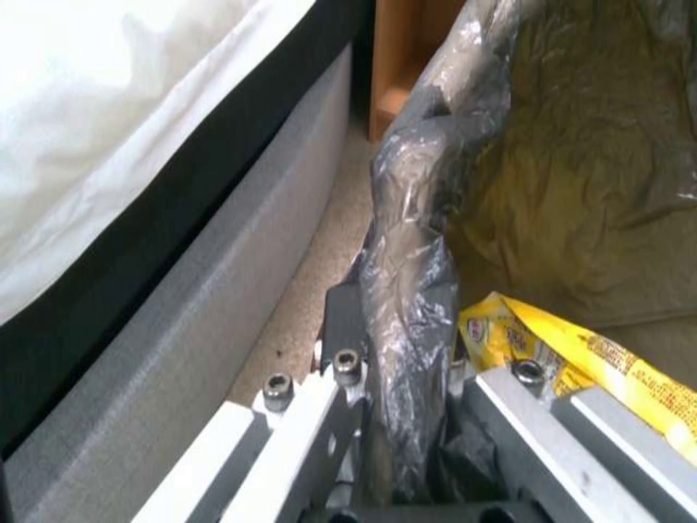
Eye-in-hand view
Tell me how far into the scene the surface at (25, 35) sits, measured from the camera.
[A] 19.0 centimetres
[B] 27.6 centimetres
[A]
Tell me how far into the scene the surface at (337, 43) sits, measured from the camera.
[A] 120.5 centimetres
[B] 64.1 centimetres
[B]
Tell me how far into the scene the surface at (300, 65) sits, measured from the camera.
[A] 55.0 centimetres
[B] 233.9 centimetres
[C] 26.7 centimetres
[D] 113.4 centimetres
[A]
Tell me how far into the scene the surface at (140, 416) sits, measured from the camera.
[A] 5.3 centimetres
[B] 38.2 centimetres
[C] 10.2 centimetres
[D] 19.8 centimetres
[B]
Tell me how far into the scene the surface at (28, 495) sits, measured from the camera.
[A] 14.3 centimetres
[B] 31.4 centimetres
[B]
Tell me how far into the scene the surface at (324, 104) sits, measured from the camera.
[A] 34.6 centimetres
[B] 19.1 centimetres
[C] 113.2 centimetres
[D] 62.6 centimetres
[D]
